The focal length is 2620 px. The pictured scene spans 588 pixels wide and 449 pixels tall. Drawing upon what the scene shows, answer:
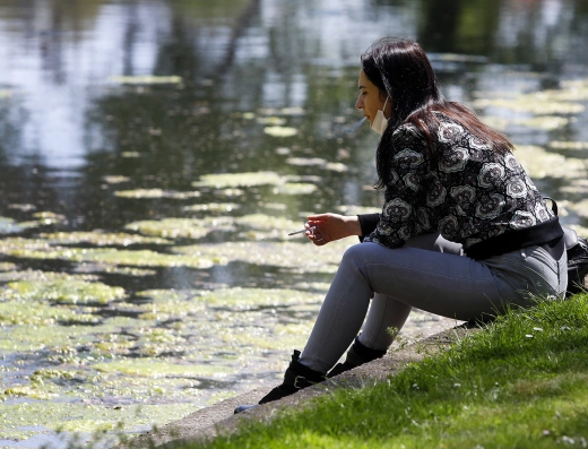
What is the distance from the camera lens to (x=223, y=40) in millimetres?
31527

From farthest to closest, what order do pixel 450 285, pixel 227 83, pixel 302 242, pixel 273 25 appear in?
pixel 273 25 → pixel 227 83 → pixel 302 242 → pixel 450 285

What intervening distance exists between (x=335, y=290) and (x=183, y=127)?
1329cm

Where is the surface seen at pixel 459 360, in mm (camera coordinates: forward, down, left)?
(8761, 453, -553)

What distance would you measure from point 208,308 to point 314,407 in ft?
17.2

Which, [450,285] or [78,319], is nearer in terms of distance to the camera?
[450,285]

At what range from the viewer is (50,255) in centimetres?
1471

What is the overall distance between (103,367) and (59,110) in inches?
478

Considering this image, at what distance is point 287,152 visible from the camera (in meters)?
20.5

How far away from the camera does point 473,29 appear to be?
35046 millimetres

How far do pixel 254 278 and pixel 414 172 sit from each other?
17.5ft

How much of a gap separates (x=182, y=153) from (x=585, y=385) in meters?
12.5

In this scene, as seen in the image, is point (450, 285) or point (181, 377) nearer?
point (450, 285)

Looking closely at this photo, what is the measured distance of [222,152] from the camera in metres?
20.3

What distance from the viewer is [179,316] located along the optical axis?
13.0 meters

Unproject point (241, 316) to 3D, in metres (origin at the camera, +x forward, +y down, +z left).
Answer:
(13.01, 0.45, 0.26)

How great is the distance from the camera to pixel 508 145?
932 centimetres

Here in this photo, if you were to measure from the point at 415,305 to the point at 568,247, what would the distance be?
0.98 meters

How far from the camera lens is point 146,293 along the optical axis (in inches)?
533

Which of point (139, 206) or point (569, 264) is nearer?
point (569, 264)

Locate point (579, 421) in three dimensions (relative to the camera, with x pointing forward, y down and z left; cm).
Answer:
(710, 53, -77)

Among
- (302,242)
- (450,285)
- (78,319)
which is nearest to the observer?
(450,285)

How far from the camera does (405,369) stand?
8.78 meters
